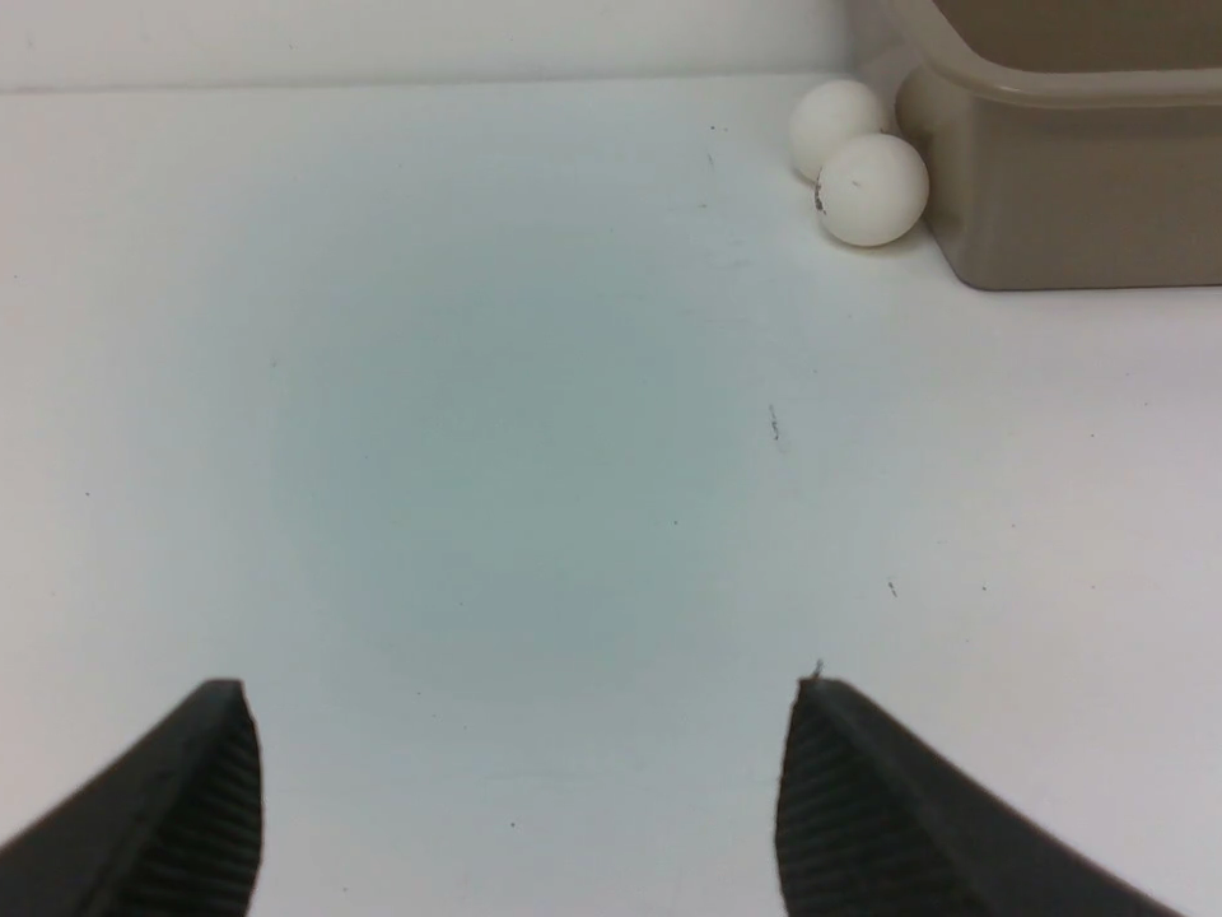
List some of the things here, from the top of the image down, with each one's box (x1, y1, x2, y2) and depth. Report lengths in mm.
white ball: [788, 79, 891, 181]; 438 mm
white ball: [815, 134, 929, 247]; 407 mm

